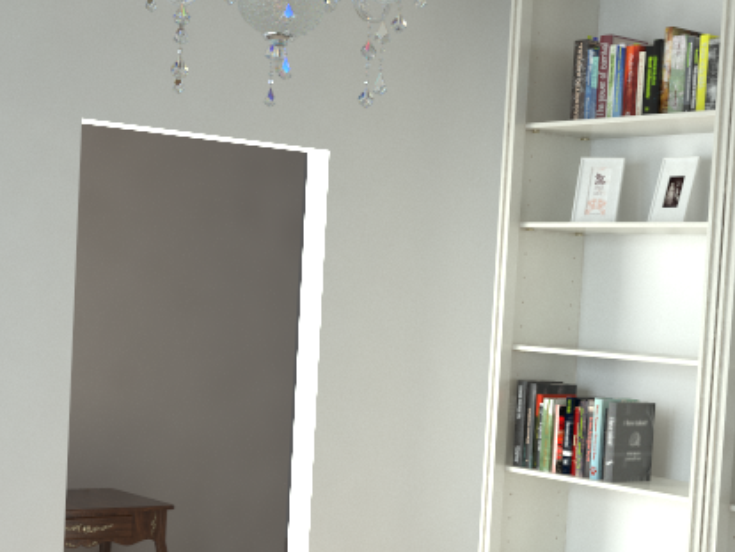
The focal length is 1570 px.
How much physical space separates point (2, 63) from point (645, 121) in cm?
192

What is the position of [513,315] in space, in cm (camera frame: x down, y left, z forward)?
(13, -49, 526)

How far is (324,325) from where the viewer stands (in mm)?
5307

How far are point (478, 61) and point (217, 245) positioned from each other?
176 centimetres

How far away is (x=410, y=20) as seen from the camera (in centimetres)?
550

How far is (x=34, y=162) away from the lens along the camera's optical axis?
4.67 metres

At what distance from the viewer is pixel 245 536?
7.06 meters

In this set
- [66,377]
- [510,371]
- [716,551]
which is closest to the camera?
[716,551]

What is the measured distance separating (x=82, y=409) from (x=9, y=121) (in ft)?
7.17

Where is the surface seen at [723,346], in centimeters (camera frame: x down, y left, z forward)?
(20, -102, 448)

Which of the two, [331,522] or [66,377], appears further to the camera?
[331,522]

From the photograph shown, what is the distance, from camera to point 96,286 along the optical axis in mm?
6601

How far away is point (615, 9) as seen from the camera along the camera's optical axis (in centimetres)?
543

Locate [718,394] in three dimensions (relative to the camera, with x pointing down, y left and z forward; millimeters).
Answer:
(341, -1009, 4480)

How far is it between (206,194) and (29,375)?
2348 millimetres

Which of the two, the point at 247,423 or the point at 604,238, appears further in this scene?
the point at 247,423

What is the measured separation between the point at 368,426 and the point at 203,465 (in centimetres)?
169

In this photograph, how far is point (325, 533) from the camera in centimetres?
533

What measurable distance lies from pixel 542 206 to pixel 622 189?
0.28 metres

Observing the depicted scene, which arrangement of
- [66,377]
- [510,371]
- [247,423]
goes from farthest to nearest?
[247,423] → [510,371] → [66,377]

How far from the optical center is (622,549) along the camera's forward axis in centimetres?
524

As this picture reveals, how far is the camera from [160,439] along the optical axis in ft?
22.3
